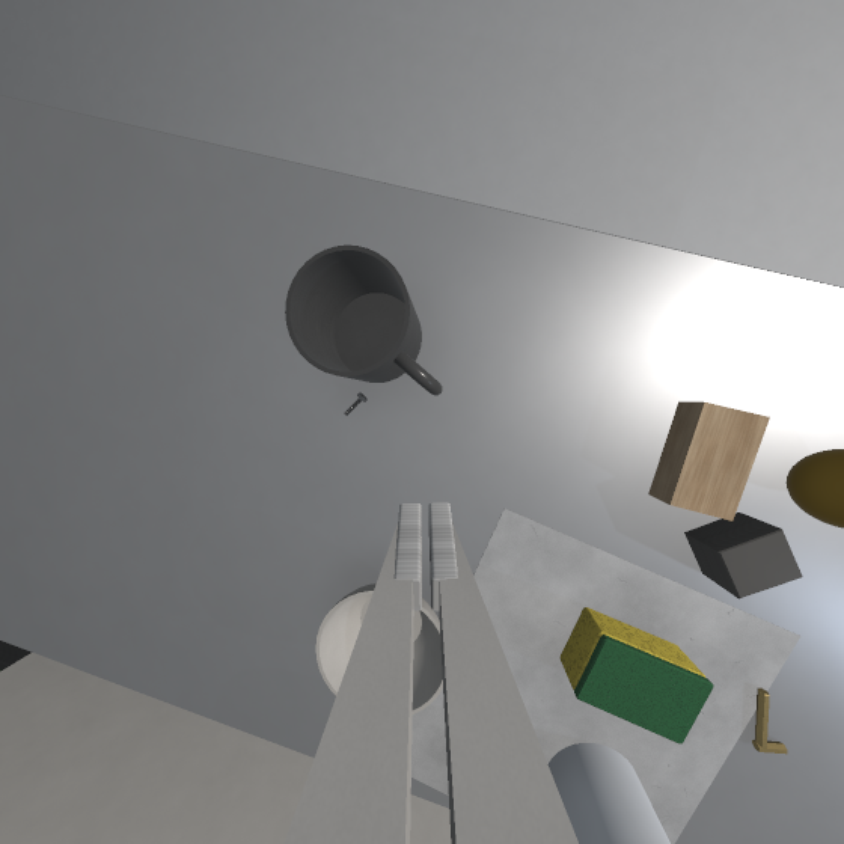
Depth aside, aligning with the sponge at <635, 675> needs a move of 16 centimetres to the right and 19 centimetres down.
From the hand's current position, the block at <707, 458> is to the right.
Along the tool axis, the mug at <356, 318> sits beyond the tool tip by 19 centimetres.
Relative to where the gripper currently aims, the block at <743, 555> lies 23 centimetres to the right and 10 centimetres down.
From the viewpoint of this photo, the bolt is 26 centimetres away.
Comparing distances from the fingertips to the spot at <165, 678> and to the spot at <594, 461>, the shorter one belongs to the spot at <594, 461>.
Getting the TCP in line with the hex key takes 29 centimetres to the right and 26 centimetres down.
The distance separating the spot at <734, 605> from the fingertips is 32 centimetres.
